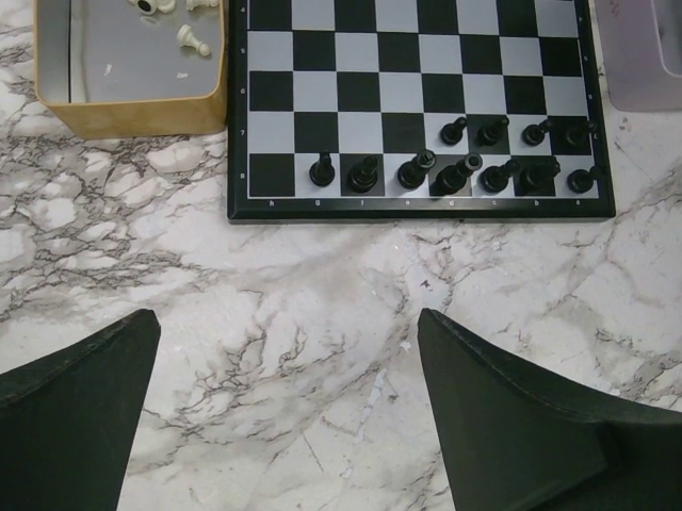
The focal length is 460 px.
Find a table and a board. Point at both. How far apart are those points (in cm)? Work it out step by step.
Table: at (66, 245), depth ≈ 32.1 cm
Board: at (386, 59), depth ≈ 34.0 cm
Gap across the image ≈ 26.6 cm
Depth gap = 34.0 − 32.1 = 1.9 cm
Total distance = √(gap across the image² + depth gap²) = √(26.6² + 1.9²) = 26.7 cm
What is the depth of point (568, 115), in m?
0.343
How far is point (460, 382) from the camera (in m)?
0.109
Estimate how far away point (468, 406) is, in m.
0.105
